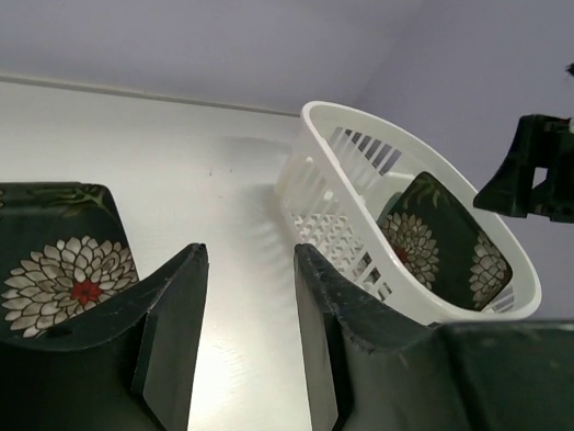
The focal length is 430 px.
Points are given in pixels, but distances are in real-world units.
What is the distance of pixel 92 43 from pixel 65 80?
3.13 inches

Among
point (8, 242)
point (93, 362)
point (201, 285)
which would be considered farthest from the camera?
point (8, 242)

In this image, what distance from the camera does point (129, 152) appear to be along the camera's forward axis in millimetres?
617

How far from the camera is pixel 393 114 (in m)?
1.008

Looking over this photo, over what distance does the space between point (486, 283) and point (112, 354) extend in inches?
21.87

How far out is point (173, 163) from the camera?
2.133ft

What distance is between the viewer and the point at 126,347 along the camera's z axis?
66 mm

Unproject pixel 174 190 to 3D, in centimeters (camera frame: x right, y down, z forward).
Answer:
(-16.1, -3.6, 60.9)

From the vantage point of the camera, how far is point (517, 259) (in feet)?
2.087

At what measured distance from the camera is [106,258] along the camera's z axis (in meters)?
0.442

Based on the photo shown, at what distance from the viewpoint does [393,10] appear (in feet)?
3.002

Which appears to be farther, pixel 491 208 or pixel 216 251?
pixel 216 251

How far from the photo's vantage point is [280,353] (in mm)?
504

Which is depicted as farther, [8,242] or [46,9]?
[46,9]

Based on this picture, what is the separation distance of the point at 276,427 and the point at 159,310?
403 millimetres

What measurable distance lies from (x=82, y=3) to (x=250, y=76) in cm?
34.6

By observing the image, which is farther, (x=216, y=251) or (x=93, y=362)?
(x=216, y=251)

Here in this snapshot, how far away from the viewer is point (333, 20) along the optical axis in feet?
2.820

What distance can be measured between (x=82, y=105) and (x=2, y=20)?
152 mm

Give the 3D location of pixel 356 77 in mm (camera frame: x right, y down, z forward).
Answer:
(166, -331, 1025)

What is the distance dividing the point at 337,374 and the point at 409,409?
0.077ft

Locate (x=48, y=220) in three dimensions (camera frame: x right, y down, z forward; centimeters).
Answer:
(-25.0, 0.6, 43.6)

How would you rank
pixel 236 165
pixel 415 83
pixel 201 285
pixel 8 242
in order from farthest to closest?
pixel 415 83 > pixel 236 165 > pixel 8 242 > pixel 201 285
